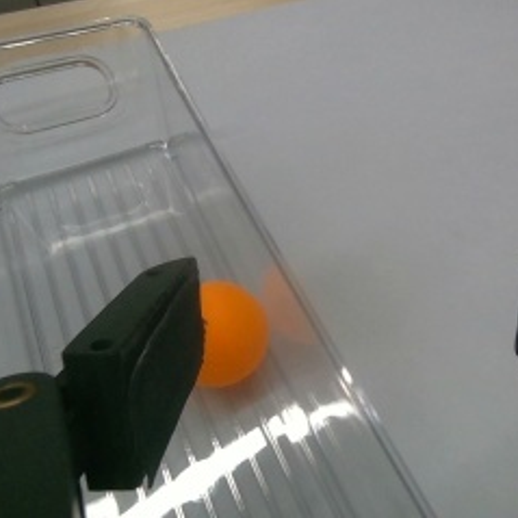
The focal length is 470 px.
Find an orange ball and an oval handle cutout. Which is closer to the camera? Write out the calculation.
Orange ball: at (232, 311), depth: about 17.4 cm
Oval handle cutout: at (44, 96), depth: about 27.9 cm
Compare the depths: 17.4 < 27.9
Closer: orange ball
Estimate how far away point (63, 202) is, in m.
0.24
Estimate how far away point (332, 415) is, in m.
0.19
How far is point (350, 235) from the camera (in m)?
0.24
